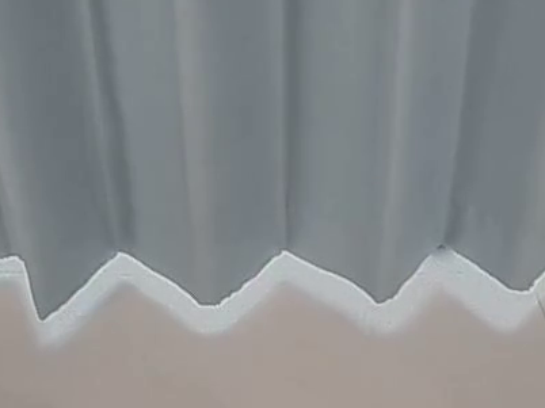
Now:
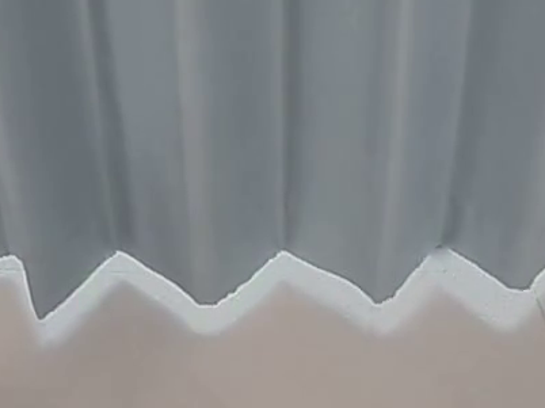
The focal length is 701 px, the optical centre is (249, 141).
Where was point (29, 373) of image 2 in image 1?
[31, 374]
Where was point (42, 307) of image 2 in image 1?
[44, 308]
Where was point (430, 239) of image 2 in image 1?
[431, 240]
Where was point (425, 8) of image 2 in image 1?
[426, 10]
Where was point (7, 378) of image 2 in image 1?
[9, 380]
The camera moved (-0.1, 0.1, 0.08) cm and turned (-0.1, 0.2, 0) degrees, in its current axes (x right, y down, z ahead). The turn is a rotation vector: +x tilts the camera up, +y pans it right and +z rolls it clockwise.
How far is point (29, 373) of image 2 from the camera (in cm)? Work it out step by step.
Same point in image 1: (31, 374)
Lens distortion: too large to triangulate
Depth by eye: about 75.7 cm
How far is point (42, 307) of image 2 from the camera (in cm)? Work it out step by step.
Same point in image 1: (44, 308)
Lens distortion: too large to triangulate
Depth by eye: about 79.2 cm
